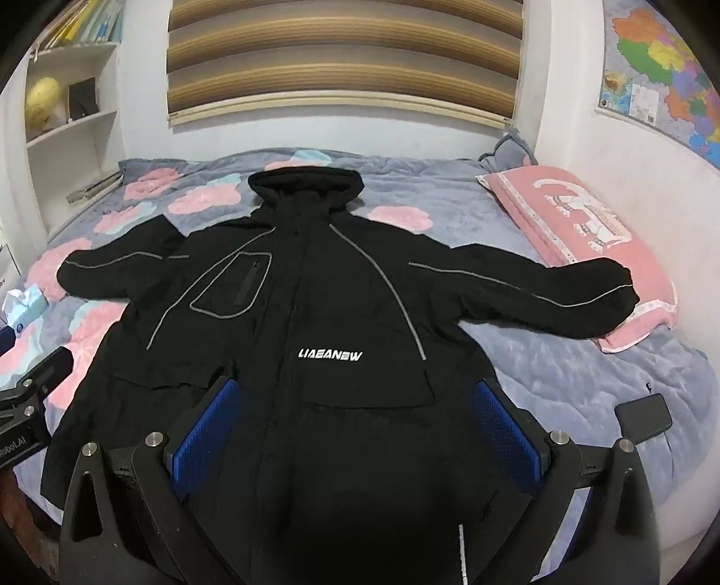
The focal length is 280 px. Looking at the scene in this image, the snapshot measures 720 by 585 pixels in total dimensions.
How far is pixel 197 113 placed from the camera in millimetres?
762

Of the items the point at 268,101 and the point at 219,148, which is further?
the point at 219,148

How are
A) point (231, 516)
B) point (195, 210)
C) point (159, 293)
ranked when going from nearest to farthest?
point (231, 516) → point (159, 293) → point (195, 210)

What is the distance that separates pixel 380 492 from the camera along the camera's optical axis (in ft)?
0.668

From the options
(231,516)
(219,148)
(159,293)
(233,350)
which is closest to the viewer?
(231,516)

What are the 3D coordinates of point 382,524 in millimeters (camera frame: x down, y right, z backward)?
(193, 20, -179)

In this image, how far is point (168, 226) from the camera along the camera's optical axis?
1.591ft

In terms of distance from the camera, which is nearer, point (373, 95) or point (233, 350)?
point (233, 350)

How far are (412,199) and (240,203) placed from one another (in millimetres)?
481

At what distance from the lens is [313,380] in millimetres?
294

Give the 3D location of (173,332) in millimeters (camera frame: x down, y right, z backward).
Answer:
(48, -265, -328)

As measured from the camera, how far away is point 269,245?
0.506 m

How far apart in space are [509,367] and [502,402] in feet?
0.975

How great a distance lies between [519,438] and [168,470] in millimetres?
105

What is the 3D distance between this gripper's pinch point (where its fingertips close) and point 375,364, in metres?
0.194

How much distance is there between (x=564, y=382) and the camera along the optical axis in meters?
0.307

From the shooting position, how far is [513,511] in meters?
0.175

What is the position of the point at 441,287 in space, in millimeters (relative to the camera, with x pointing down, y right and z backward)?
(-17, 124, -404)

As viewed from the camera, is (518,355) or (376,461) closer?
(376,461)

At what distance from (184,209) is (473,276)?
0.742 m

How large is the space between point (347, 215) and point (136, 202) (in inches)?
32.55

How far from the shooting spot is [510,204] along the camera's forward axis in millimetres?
703

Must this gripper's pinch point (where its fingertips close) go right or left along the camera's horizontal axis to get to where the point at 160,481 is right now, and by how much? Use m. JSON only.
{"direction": "left", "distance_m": 0.052}

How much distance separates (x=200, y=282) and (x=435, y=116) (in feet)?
3.261

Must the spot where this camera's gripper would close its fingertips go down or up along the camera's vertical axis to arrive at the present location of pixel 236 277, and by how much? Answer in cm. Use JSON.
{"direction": "up", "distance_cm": 7.3}

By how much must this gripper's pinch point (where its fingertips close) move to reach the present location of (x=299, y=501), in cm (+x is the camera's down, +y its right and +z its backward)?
(13.8, -5.3, -5.9)

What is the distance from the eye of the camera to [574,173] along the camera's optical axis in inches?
29.95
